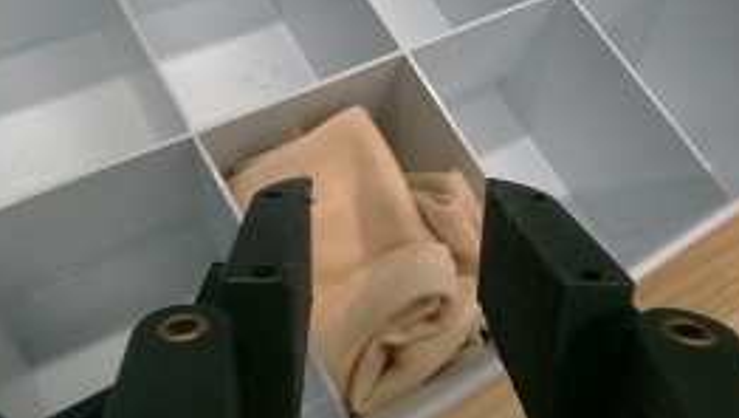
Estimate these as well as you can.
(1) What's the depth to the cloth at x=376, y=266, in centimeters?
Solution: Estimated at 15.5 centimeters.
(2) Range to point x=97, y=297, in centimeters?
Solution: It's 17.4 centimeters away.
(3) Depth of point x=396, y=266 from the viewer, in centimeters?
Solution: 14.4 centimeters from the camera.
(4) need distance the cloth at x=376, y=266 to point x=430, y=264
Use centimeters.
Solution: I get 1.9 centimeters.
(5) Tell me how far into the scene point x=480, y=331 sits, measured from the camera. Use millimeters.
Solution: I'd estimate 147 millimeters.
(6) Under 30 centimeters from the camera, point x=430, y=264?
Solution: yes
